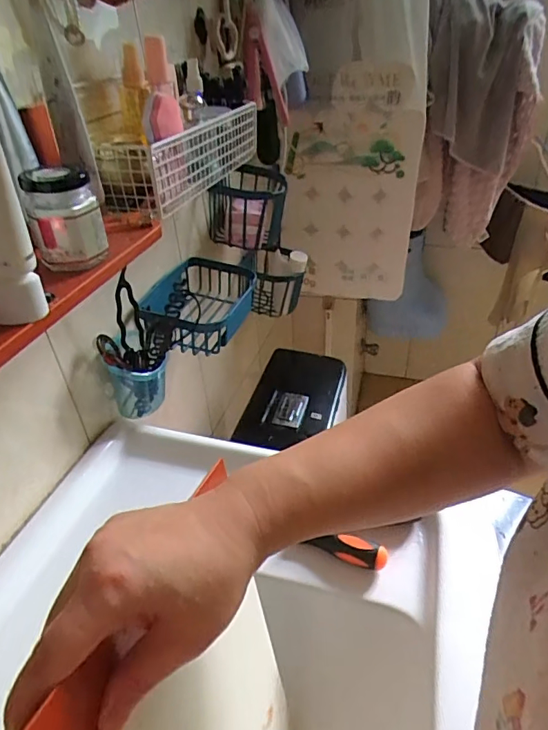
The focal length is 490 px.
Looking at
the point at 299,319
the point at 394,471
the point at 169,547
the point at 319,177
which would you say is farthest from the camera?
the point at 299,319

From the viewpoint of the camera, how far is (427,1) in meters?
0.85

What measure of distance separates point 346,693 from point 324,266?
3.054ft

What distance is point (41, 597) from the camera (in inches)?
18.69

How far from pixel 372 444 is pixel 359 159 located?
2.854 ft

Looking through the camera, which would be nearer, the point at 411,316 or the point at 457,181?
the point at 457,181

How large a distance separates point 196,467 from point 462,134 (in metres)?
0.84

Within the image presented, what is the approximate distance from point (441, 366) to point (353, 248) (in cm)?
87.3

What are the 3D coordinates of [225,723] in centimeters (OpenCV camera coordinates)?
(-3.9, 29.0, 39.4)

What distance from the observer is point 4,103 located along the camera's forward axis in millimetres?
367

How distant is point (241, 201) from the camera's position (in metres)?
0.79

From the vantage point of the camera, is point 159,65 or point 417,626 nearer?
point 417,626

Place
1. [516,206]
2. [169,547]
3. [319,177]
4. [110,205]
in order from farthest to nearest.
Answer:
1. [516,206]
2. [319,177]
3. [110,205]
4. [169,547]

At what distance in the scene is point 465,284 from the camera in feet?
5.20

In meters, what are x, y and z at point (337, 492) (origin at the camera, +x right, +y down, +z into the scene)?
(0.035, 0.070, 0.269)

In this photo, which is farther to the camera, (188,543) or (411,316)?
(411,316)

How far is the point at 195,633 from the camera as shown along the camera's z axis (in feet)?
0.75

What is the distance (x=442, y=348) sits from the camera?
1.77 m

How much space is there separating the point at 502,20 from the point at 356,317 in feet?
2.75

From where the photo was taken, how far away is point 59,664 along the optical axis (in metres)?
0.20

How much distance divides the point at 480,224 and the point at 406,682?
107.7cm

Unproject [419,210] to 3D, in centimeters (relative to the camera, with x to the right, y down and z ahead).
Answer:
(35.2, -37.4, 118.0)

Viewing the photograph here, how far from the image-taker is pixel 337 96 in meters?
0.96
